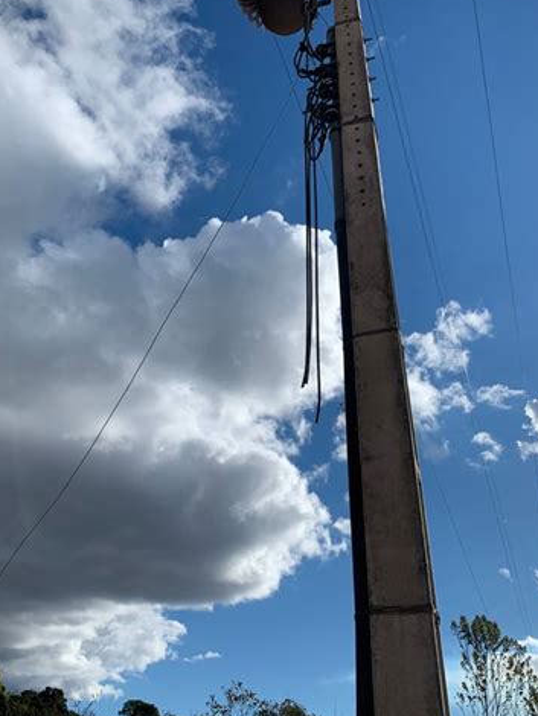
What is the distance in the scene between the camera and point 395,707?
669cm

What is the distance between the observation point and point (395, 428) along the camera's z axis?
7.73 metres

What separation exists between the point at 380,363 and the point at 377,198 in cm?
224

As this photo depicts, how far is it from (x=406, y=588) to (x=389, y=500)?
86cm

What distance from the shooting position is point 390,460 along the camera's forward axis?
7597 mm

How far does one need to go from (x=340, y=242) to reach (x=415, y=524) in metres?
3.70

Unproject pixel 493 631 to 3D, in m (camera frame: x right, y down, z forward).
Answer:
(4.81, 5.85, 15.60)

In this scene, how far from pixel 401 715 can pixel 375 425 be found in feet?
9.00

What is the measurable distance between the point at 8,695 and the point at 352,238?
35.3m

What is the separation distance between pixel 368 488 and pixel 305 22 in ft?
26.9

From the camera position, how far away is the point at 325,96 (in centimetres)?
1039

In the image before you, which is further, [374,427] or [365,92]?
[365,92]

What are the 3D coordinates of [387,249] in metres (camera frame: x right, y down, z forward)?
(1.45, -1.33, 8.60)

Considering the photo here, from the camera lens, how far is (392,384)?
7.94 meters

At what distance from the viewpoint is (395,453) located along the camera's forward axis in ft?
25.0

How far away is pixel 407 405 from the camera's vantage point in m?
7.86

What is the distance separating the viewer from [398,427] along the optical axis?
7.72 meters

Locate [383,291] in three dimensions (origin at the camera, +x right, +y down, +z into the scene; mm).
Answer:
(1358, -789, 8407)

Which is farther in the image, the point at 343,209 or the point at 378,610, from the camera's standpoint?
the point at 343,209

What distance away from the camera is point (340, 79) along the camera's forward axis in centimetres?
986

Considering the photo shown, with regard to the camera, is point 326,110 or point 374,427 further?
point 326,110
